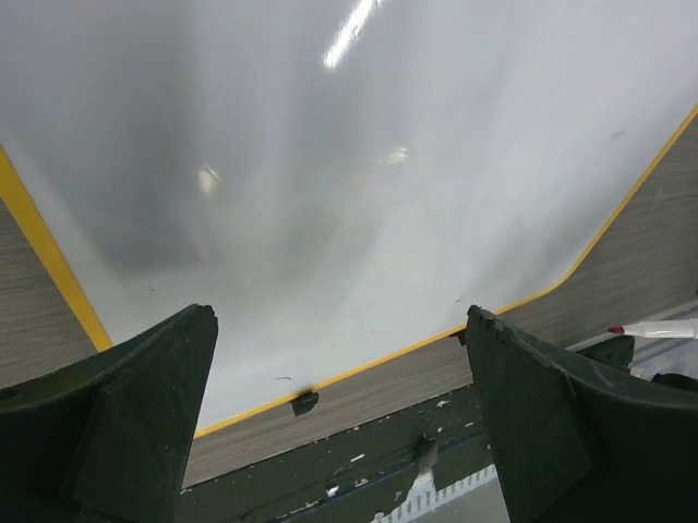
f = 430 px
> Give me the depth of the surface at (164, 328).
0.118 meters
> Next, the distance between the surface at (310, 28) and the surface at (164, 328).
0.093 meters
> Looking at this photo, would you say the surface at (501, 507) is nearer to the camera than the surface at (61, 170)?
No
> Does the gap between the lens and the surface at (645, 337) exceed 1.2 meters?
No
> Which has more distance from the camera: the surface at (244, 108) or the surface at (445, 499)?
The surface at (445, 499)
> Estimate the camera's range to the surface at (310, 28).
0.118 meters
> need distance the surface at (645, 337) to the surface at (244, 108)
0.583 meters
